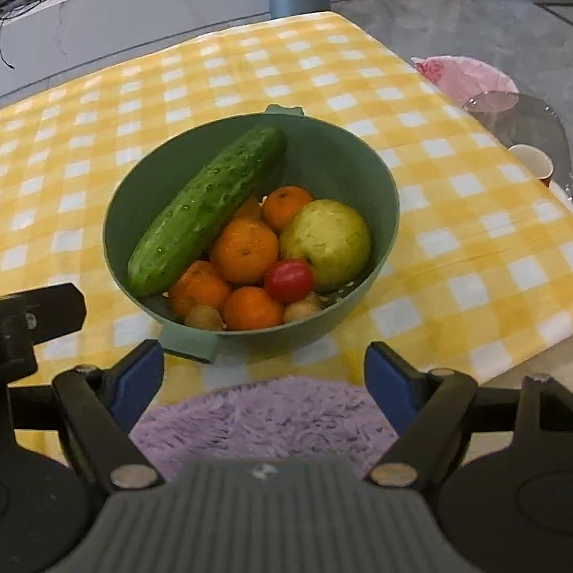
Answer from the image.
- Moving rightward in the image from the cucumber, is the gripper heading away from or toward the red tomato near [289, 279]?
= toward
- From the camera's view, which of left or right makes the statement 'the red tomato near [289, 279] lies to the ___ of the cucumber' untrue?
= left
